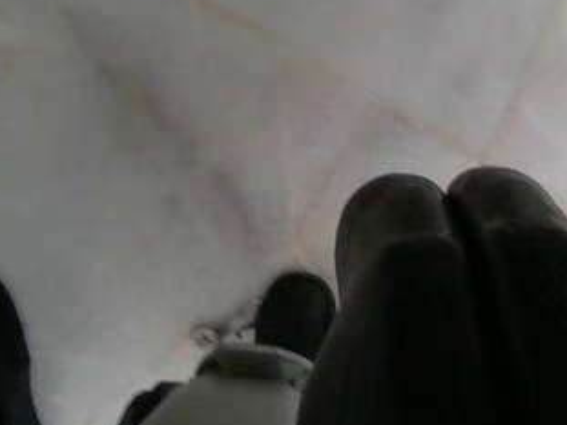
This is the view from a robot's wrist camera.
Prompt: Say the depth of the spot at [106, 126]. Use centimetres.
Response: 64.2

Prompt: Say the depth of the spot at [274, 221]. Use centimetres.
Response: 62.7

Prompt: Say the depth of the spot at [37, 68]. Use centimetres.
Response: 64.7

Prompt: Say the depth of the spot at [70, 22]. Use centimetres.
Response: 64.0

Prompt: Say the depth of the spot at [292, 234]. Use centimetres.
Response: 62.6

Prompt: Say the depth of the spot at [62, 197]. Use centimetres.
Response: 65.1

